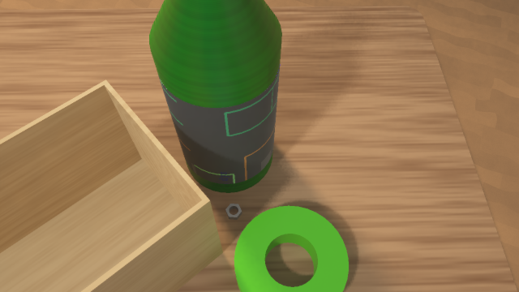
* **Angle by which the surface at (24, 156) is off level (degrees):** 90 degrees
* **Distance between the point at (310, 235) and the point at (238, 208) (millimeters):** 54 millimetres
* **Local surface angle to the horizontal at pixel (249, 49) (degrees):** 60 degrees
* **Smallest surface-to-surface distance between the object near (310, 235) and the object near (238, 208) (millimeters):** 12 millimetres
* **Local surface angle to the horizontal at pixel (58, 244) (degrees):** 0 degrees
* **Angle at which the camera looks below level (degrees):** 59 degrees
